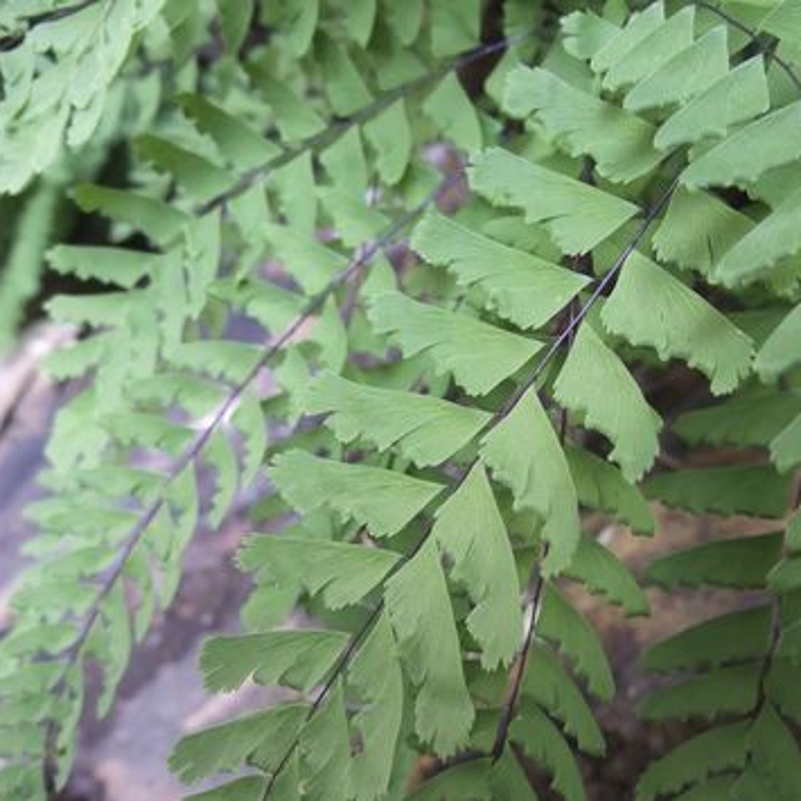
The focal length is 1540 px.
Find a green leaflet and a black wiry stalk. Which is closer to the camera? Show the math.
Green leaflet: pixel (429, 650), depth ≈ 14.2 cm
Black wiry stalk: pixel (531, 617), depth ≈ 16.9 cm
Depths: 14.2 < 16.9
Answer: green leaflet
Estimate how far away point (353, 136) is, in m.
0.200
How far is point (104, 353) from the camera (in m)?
0.209
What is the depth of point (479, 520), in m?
0.145
